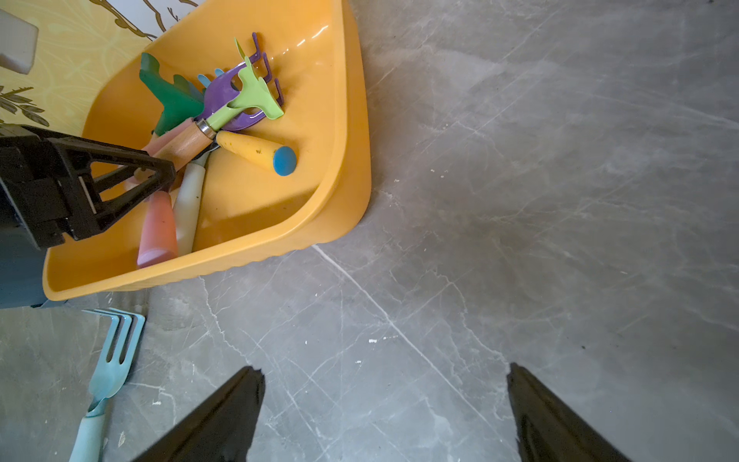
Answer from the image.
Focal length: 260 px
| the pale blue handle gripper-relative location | Left: 292 mm / down: 209 mm / forward: 82 mm. |
